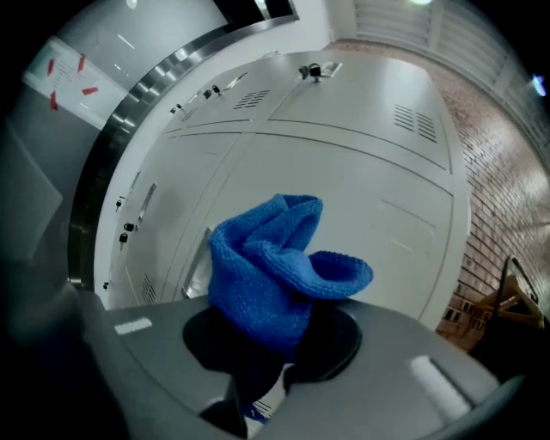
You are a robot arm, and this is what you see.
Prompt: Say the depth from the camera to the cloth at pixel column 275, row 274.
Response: 6.3 cm

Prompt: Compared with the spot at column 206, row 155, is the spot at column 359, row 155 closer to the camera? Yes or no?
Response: yes

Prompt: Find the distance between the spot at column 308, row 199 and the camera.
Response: 8.7 cm

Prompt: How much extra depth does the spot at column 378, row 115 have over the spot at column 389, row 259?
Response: 3.2 cm

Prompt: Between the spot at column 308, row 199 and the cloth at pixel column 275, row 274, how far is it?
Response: 5.4 cm

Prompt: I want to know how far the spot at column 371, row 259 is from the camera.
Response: 8.8 cm

